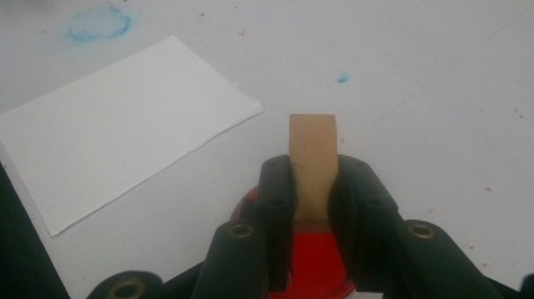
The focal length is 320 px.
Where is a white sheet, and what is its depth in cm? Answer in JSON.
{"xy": [117, 114], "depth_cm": 21.8}
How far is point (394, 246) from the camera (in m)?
0.070
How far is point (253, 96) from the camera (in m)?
0.234
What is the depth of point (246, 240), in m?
0.069
